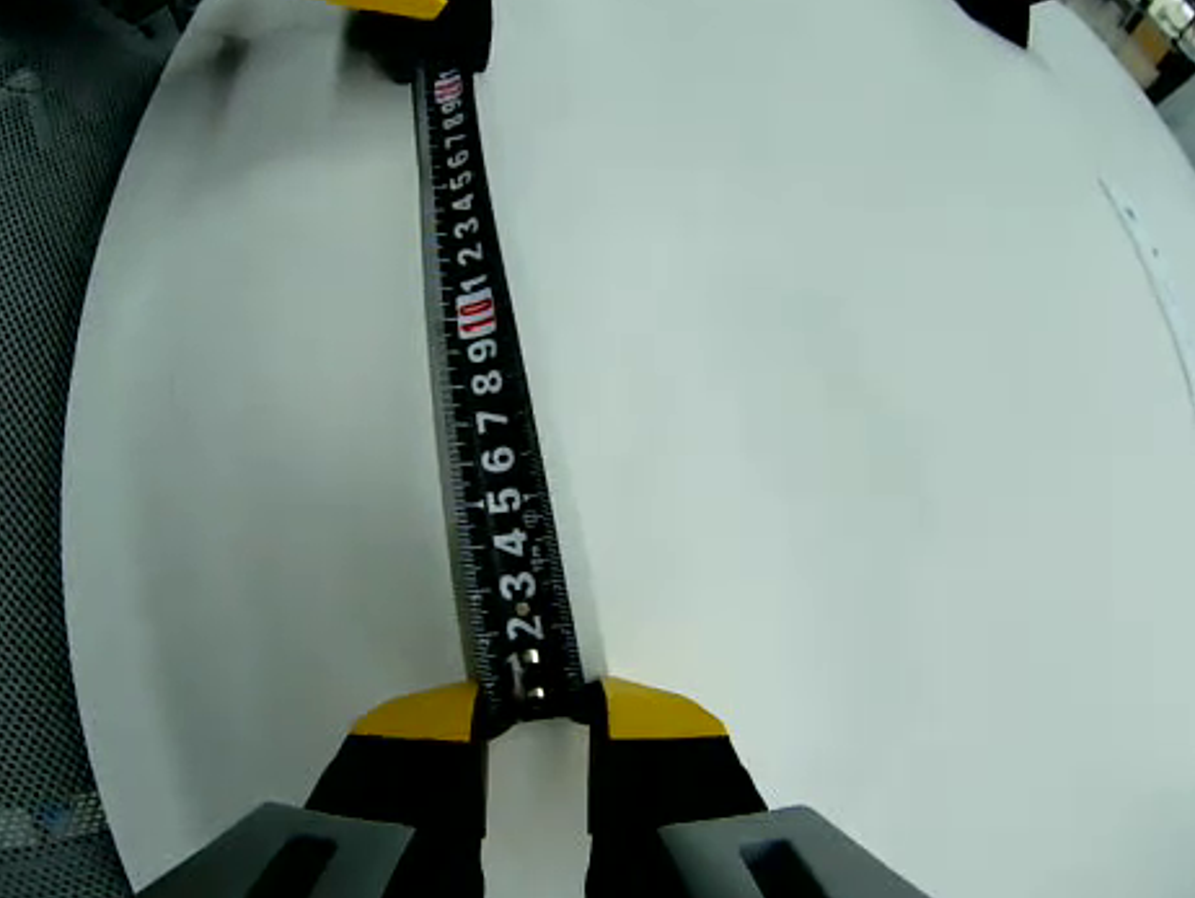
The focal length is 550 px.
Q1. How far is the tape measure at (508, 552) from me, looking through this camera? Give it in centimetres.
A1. Around 11.5 centimetres.

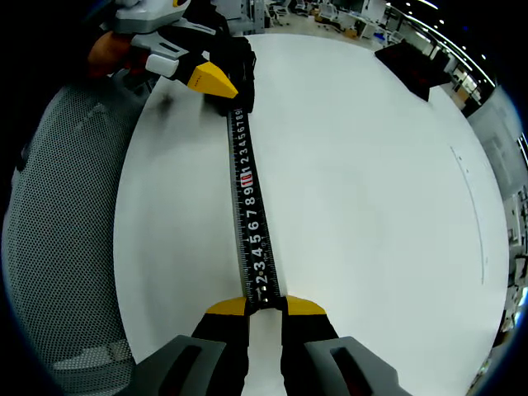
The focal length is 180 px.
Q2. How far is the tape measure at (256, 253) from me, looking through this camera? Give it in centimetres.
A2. Around 11.5 centimetres.

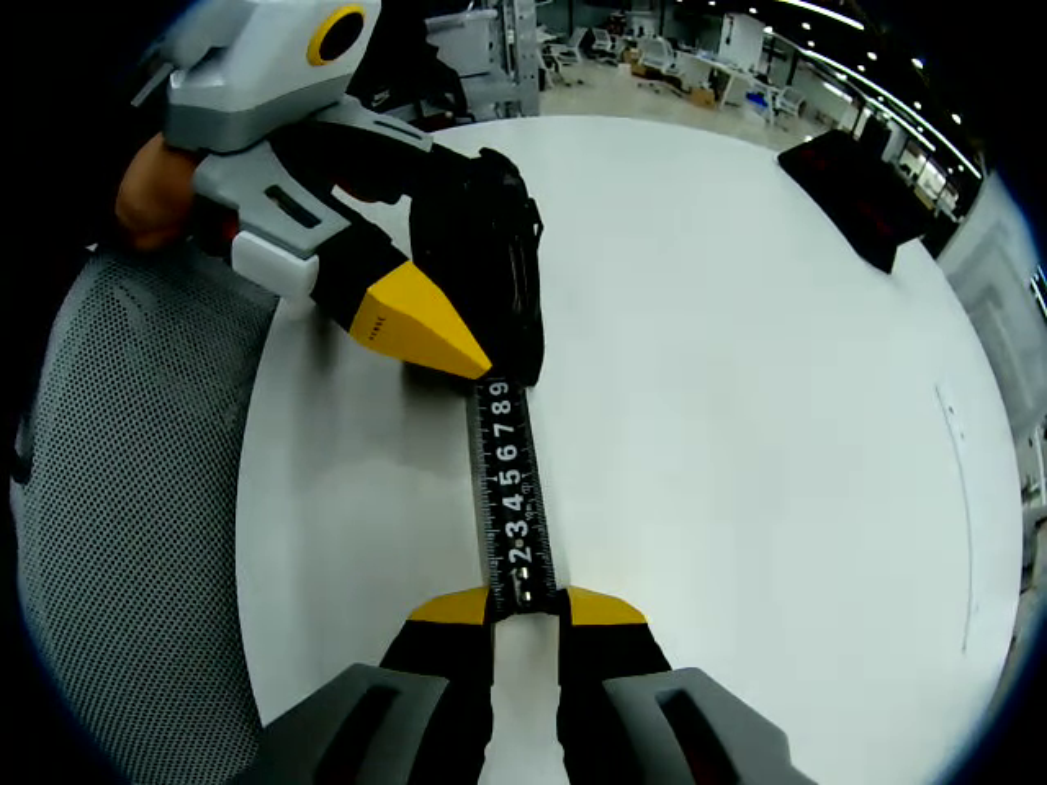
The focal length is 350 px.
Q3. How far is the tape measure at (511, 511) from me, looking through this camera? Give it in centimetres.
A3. Around 11.6 centimetres.

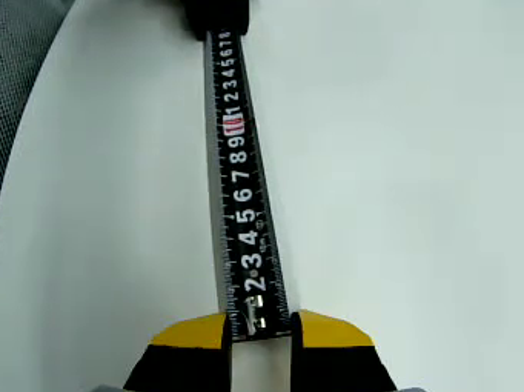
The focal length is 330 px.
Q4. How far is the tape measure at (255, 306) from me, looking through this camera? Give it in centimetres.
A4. Around 11.7 centimetres.

